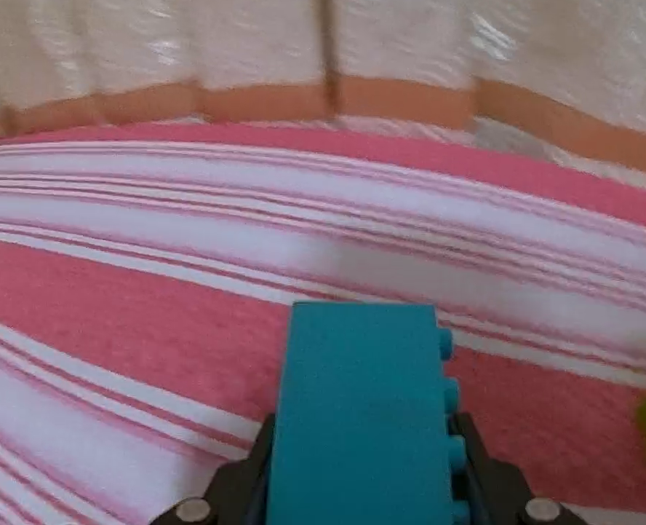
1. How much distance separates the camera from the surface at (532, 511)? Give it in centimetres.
Approximately 6.4 cm.
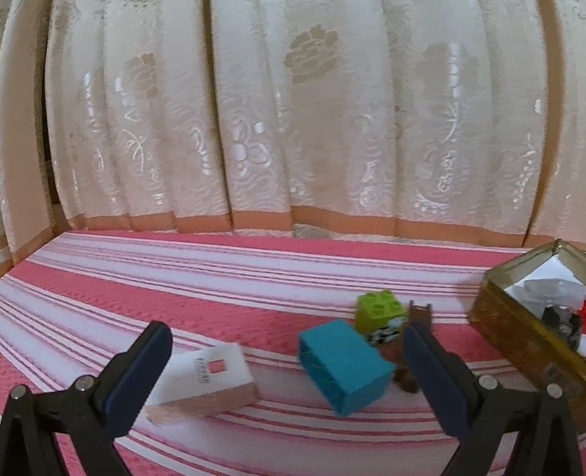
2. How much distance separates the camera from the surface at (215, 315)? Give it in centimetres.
Approximately 25.0 cm.
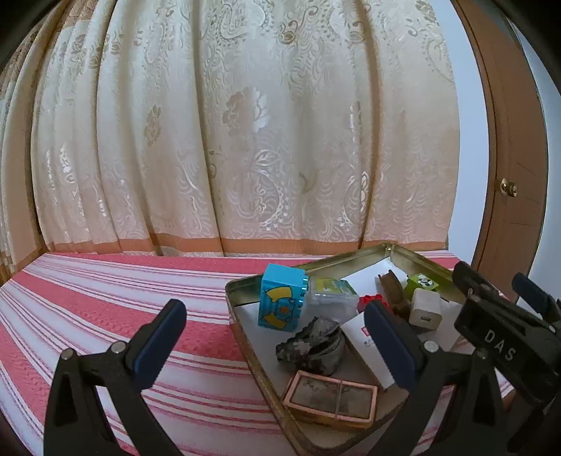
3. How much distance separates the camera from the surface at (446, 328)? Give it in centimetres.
Approximately 18.9 cm.
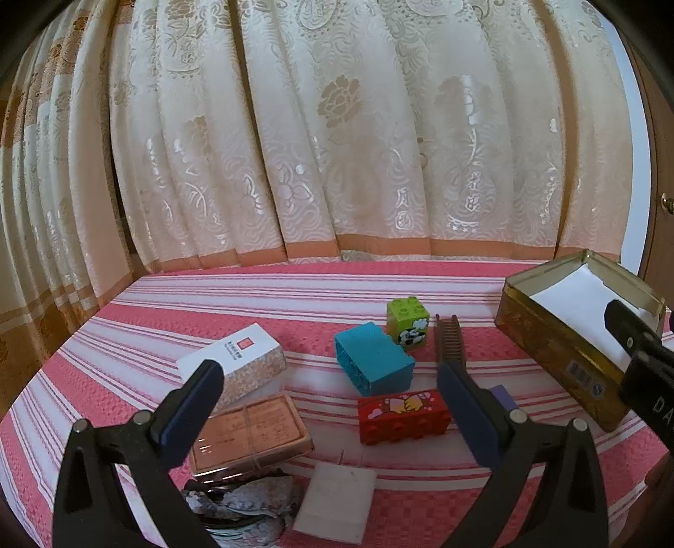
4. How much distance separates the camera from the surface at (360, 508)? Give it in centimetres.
Approximately 9.9 cm.
